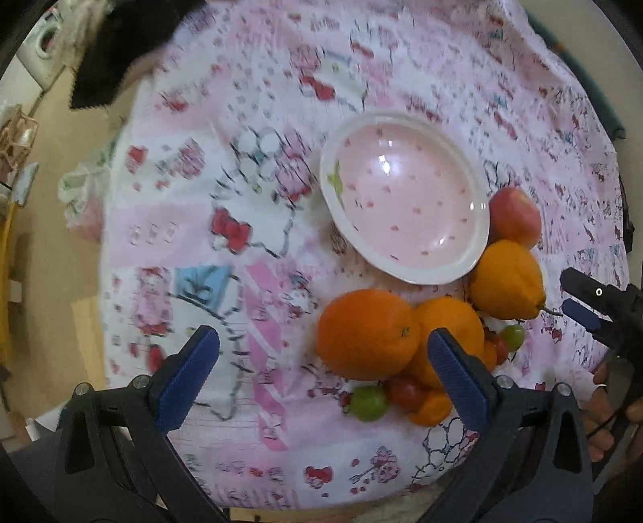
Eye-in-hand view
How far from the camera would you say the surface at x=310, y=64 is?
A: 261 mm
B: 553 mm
A
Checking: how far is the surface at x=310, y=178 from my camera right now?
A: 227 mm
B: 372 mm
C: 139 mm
A
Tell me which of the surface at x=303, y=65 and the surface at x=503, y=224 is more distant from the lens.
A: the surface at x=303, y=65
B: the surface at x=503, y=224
A
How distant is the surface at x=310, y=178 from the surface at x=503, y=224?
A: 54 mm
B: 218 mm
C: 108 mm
B
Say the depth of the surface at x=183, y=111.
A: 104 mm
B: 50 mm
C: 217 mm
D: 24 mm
C
